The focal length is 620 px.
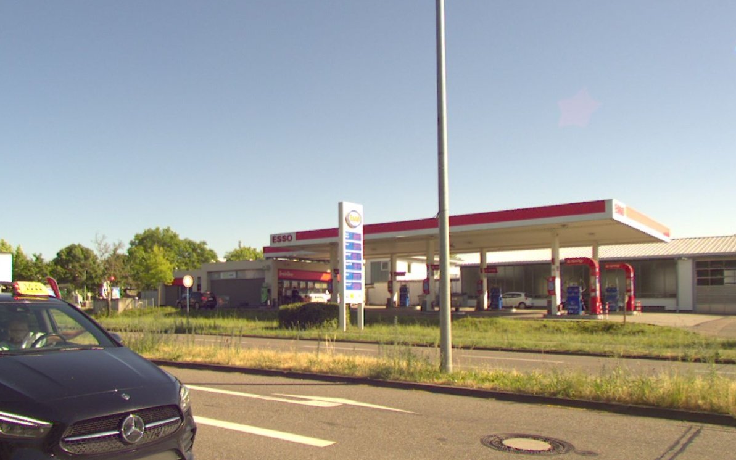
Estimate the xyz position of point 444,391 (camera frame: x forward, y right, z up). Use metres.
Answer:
(9.08, 1.10, -2.29)

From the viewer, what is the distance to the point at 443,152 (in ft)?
33.9

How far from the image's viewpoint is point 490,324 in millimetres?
32604

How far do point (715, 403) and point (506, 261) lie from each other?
180 ft

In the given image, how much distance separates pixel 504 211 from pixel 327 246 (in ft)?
46.9

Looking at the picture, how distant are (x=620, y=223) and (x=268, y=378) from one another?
97.8ft

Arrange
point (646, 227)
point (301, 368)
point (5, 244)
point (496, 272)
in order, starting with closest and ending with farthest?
point (301, 368) → point (646, 227) → point (496, 272) → point (5, 244)

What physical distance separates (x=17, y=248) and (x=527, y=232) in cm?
5615

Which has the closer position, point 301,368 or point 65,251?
point 301,368

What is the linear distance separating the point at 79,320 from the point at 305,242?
38.2 metres

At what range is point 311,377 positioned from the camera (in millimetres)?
10365

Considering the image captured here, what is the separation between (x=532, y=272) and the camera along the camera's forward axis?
58765mm

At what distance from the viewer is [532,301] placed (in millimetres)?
56177

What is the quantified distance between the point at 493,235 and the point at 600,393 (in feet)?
104

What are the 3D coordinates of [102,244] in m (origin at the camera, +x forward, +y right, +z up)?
(44.38, -20.03, -0.95)

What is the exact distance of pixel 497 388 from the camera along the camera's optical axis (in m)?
8.96

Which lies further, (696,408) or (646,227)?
(646,227)

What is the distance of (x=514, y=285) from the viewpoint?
196 ft

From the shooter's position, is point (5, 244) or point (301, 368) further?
point (5, 244)

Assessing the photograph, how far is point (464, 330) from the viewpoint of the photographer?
2933 centimetres

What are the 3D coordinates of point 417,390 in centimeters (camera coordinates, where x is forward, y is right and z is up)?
(934, 74, -236)

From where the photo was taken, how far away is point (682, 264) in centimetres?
5263

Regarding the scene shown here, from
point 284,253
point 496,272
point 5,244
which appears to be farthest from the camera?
point 5,244
